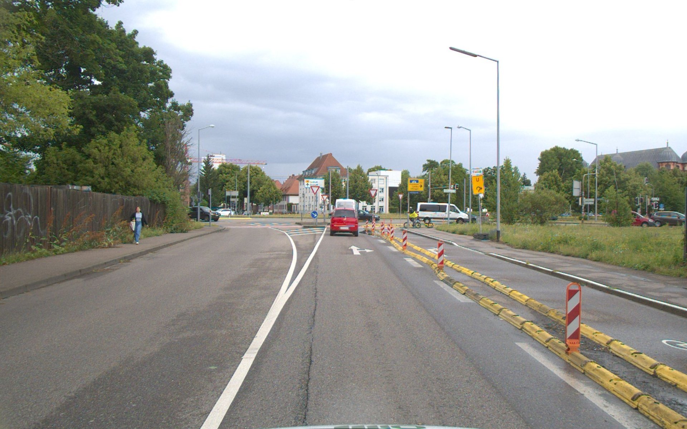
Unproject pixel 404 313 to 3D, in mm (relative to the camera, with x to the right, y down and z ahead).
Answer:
(807, 1430, 8473)

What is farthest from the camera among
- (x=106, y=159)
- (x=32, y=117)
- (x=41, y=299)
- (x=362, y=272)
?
(x=106, y=159)

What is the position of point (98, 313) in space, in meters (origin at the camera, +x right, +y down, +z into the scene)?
(-3.81, 1.49, 8.78)

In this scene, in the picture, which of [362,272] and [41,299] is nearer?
[41,299]

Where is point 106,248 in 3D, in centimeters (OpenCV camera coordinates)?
(-898, 133, 2136)

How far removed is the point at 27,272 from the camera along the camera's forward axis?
44.3 feet

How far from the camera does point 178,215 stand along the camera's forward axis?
3702 centimetres

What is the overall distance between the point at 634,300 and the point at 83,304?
376 inches

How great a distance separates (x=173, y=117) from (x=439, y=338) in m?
45.3

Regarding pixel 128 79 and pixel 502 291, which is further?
pixel 128 79

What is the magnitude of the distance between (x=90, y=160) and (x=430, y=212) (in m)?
38.2

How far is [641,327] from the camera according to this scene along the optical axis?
790 cm

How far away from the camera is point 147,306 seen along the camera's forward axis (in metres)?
9.35

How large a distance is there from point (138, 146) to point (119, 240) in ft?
61.7

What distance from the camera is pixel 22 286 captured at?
1125 cm

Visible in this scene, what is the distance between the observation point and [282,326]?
7.51 meters

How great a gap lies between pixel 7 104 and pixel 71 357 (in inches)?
259

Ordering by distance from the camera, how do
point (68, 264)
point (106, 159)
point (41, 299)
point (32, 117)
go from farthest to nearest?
point (106, 159), point (68, 264), point (32, 117), point (41, 299)

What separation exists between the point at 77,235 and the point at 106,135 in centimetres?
2079

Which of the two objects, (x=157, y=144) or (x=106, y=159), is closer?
(x=106, y=159)

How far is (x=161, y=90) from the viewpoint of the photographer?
4689 cm

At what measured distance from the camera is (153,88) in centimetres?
4648

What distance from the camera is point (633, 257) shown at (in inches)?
615
